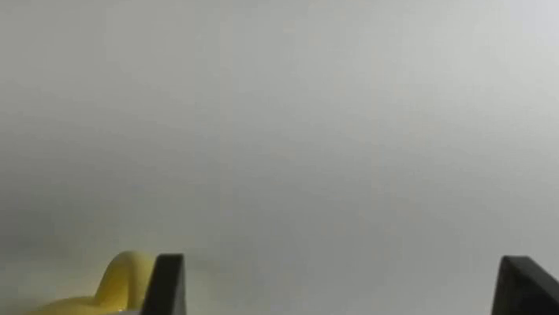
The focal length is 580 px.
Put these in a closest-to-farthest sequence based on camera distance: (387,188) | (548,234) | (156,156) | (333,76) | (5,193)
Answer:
(5,193)
(156,156)
(333,76)
(387,188)
(548,234)

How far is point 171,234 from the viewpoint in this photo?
0.905ft

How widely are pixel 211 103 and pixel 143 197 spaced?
0.054 metres

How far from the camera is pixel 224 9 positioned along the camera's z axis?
26.3cm

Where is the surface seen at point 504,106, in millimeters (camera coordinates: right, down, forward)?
(127, -28, 343)

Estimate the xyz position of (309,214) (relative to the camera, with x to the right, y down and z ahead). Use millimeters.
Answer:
(15, 30, 305)

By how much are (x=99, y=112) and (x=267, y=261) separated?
4.56 inches

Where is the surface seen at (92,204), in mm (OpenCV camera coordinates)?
(-85, 21, 257)

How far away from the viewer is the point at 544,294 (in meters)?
0.138

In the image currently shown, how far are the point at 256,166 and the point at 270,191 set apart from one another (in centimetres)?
1.6

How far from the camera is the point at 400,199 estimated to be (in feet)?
1.074

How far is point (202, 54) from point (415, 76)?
117mm

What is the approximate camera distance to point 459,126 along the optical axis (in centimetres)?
33.3

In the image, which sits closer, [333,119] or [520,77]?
[333,119]

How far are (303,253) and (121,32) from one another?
14.6cm

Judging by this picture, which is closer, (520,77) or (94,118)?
(94,118)

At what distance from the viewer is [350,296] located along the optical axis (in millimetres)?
328

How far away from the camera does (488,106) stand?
0.338 metres

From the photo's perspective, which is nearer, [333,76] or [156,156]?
[156,156]

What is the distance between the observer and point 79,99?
245 millimetres

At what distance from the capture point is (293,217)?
30.2cm

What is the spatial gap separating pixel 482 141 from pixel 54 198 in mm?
235

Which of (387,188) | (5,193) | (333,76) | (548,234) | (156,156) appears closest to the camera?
(5,193)
